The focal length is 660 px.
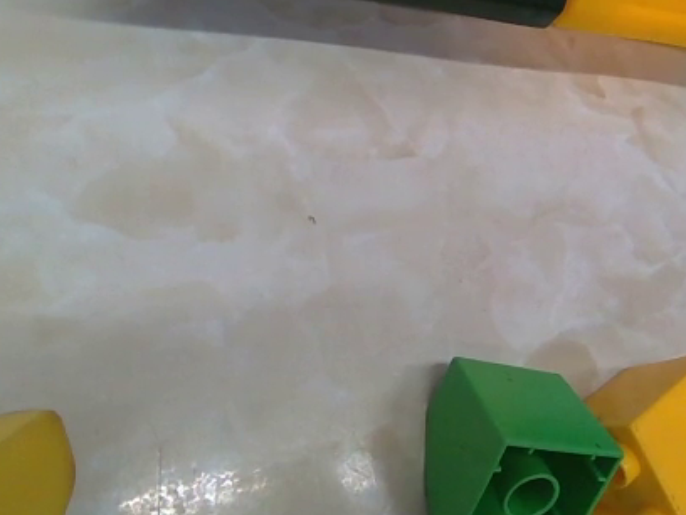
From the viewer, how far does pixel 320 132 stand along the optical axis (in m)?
0.171

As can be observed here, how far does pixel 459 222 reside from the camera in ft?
0.593

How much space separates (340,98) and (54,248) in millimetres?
80

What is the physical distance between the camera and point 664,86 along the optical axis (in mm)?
237

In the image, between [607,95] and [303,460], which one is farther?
[607,95]

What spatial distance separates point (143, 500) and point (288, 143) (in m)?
0.086

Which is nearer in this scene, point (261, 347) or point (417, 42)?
point (261, 347)

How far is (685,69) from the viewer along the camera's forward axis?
0.245 metres

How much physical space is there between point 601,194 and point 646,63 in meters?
0.069

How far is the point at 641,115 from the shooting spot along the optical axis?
0.742 ft

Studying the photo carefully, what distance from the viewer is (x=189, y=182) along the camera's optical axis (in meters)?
0.154

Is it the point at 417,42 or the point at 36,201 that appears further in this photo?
the point at 417,42

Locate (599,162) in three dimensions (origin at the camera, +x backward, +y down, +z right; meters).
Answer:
(-0.210, -0.031, 0.084)

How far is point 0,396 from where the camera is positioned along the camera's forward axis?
128mm

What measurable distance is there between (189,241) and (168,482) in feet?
0.163

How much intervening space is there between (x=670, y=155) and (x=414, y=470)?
0.149 meters

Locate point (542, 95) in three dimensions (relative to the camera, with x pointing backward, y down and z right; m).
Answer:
(-0.209, -0.053, 0.065)

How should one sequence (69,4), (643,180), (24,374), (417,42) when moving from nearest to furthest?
(24,374)
(69,4)
(417,42)
(643,180)

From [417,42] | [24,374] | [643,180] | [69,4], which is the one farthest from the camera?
[643,180]

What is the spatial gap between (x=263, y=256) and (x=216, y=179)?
0.070 feet

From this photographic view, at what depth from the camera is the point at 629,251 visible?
0.203 m

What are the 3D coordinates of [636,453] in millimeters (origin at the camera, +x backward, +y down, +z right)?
(-144, 43, 65)

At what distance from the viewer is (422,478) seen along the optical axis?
15.5 centimetres
